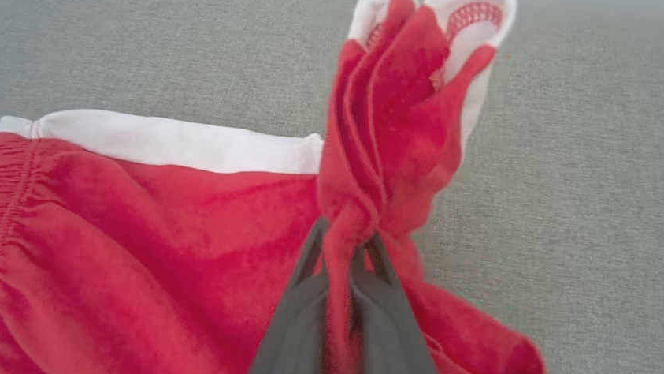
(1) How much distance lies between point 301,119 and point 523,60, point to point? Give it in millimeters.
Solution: 146
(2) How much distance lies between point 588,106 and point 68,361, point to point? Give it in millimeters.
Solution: 293
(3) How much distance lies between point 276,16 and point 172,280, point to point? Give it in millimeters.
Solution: 187
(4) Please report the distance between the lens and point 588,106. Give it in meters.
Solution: 0.22
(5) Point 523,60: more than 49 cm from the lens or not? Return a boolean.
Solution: False
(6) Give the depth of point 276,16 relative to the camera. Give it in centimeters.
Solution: 27
